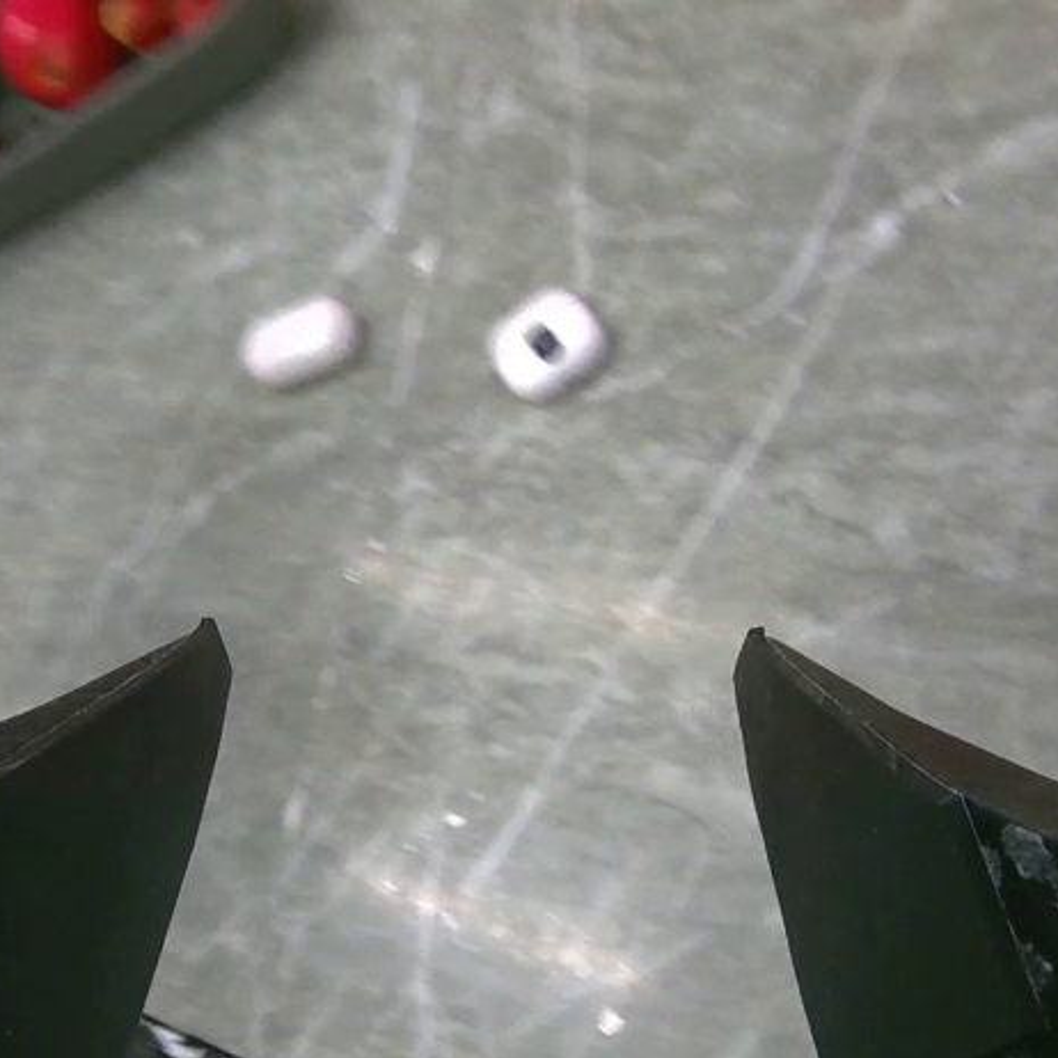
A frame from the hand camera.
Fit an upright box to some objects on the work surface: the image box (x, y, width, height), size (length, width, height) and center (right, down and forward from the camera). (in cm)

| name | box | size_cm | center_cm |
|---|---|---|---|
| small white cube | [488, 289, 121, 114] | [5.3, 4.4, 2.4] | [1.1, -8.6, 44.1] |
| small white cube | [238, 295, 124, 94] | [6.9, 3.7, 2.4] | [-12.4, -10.0, 49.7] |

